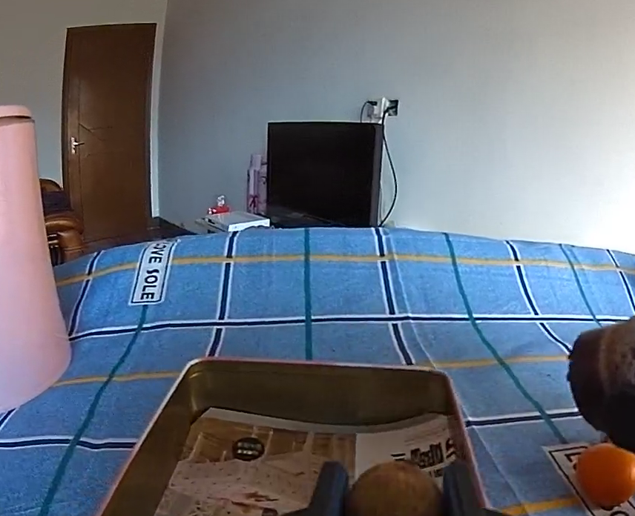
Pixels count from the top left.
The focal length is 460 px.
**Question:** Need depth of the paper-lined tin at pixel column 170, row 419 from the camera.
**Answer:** The camera is 8.5 inches from the paper-lined tin at pixel column 170, row 419.

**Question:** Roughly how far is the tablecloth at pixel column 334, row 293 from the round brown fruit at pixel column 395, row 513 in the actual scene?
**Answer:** ~13.5 inches

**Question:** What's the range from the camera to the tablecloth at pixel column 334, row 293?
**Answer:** Its depth is about 17.0 inches.

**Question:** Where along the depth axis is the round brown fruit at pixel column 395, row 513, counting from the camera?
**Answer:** 3.6 inches from the camera.

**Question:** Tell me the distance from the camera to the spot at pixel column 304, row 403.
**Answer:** 10.1 inches.

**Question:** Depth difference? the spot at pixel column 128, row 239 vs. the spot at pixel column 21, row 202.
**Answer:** 149.7 inches behind.

